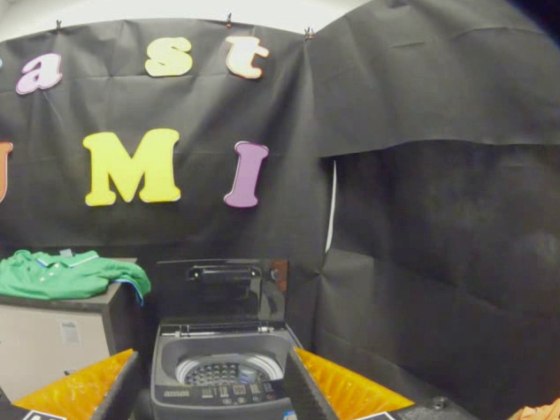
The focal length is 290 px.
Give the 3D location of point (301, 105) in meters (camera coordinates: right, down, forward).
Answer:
(0.112, -0.523, 1.171)

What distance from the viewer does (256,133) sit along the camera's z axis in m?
1.149

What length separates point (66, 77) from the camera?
2.603 feet

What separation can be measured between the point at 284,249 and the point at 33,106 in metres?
1.287

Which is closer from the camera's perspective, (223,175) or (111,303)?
(111,303)

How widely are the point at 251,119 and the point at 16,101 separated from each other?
1.039m

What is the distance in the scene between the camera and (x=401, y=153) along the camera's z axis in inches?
33.09

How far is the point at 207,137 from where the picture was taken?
1079 mm

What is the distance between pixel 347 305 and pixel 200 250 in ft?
2.099

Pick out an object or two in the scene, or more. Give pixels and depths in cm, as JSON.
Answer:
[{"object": "washing machine", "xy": [222, 417], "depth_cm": 40.2}, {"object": "clothes", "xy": [61, 274], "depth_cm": 43.0}, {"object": "cabinet", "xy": [43, 342], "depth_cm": 34.9}]

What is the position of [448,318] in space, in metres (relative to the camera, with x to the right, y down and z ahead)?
(0.508, 0.322, 0.650)

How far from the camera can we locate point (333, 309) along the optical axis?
3.528 feet

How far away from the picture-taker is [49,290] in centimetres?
35.9

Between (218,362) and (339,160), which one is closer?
(218,362)

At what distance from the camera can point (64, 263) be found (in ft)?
1.592

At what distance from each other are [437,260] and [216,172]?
2.864 ft

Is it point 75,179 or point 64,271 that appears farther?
point 75,179

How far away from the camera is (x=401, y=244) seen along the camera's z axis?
0.839 meters
